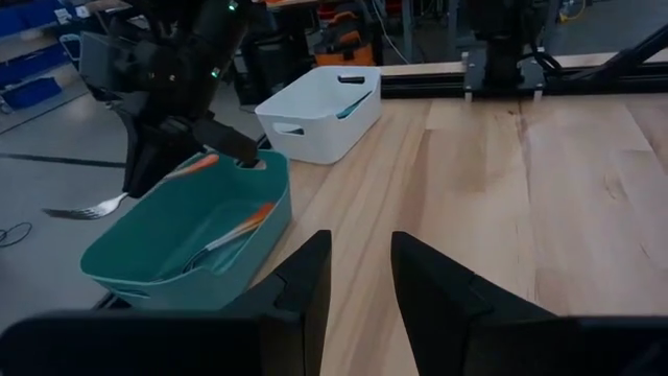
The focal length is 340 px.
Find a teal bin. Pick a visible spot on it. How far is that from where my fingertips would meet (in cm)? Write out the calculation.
Where the fingertips would meet: at (367, 250), depth ≈ 11.0 cm
Teal bin: at (203, 203), depth ≈ 43.7 cm
Forward = object depth - fingertip depth = 43.7 - 11.0 = 32.7 cm
Right of the fingertips ≈ -18.2 cm
Down from the fingertips ≈ -0.3 cm
Straight-line distance = sqrt(forward^2 + right^2 + down^2) = sqrt(32.7^2 + (-18.2)^2 + (-0.3)^2) = 37.4 cm
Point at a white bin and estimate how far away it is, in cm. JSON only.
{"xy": [311, 131], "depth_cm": 46.9}
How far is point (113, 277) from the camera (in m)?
0.325
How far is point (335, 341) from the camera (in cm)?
28.6
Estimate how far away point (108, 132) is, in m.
3.203
